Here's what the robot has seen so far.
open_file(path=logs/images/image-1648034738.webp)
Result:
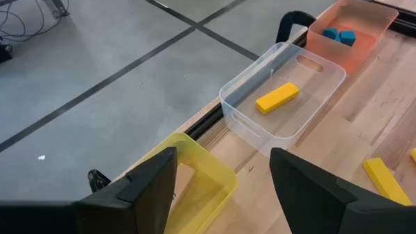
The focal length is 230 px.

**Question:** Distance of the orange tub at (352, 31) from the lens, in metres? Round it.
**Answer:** 0.5 m

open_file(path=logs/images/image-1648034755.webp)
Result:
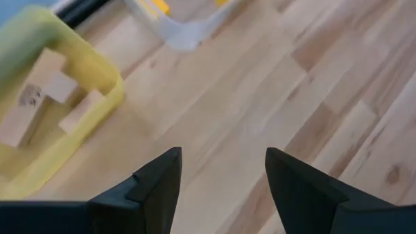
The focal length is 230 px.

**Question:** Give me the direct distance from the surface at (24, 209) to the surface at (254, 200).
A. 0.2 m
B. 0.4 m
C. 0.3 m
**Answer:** C. 0.3 m

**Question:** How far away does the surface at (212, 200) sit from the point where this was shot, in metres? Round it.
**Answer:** 0.3 m

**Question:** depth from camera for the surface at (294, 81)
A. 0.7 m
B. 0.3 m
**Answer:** B. 0.3 m

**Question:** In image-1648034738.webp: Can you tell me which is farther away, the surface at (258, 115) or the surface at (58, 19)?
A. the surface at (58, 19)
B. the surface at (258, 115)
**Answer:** A. the surface at (58, 19)

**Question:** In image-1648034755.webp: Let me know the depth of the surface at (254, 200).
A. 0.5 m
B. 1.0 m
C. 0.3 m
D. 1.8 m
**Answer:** C. 0.3 m

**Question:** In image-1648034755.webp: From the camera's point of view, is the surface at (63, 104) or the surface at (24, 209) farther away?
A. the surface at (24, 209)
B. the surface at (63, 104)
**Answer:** B. the surface at (63, 104)

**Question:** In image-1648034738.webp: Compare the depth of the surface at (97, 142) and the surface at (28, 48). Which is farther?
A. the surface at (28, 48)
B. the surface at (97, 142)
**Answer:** A. the surface at (28, 48)

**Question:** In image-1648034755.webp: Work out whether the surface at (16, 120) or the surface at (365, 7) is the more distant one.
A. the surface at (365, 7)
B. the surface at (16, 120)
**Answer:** A. the surface at (365, 7)

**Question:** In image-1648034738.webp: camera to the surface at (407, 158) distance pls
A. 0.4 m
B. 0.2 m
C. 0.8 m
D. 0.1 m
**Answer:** A. 0.4 m

